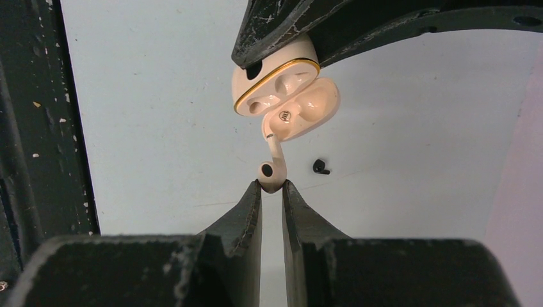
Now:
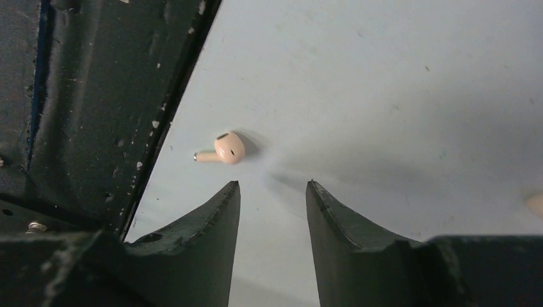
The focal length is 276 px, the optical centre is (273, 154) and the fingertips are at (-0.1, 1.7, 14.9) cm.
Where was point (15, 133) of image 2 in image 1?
[7, 259]
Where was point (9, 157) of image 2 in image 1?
[9, 278]
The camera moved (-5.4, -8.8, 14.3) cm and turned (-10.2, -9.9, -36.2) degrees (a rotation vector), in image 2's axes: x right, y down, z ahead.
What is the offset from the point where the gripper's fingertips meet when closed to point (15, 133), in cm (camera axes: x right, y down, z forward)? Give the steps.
Match in image 1: (7, 259)
Lens distortion: small
With the camera's turn undone = (7, 259) rotated by (10.2, 9.9, 36.2) degrees = (90, 61)
Shift in x = 90 - 15 = 75 px
Pixels from centre = 90 - 273 = -183 px
Depth = (focal length * move right - pixels from centre * move ahead) / shift = (276 * (-5.4) - (-183) * 14.3) / 75 = (-1490.4 - (-2616.9)) / 75 = 1126.5 / 75 = 15.0 cm
Right of the camera: about -14.2 cm
Down from the camera: about -1.2 cm
Offset = (right, down, depth) - fingertips = (-14.2, -1.2, 15.0) - (-0.1, 1.7, 14.9) = (-14.1, -2.9, 0.1) cm
Between the fingers? no
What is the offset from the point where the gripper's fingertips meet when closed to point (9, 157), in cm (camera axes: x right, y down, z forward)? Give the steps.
Match in image 1: (9, 278)
Lens distortion: small
With the camera's turn undone = (9, 278) rotated by (10.2, 9.9, 36.2) degrees = (84, 76)
Shift in y = 76 - 157 = -81 px
Pixels from centre = 76 - 154 = -78 px
Depth = (focal length * move down - pixels from centre * move ahead) / shift = (276 * (-8.8) - (-78) * 14.3) / (-81) = (-2428.8 - (-1115.4)) / (-81) = -1313.4 / (-81) = 16.2 cm
Right of the camera: about -15.7 cm
Down from the camera: about 0.2 cm
Offset = (right, down, depth) - fingertips = (-15.7, 0.2, 16.2) - (-0.1, 1.7, 14.9) = (-15.6, -1.5, 1.3) cm
Between the fingers? no
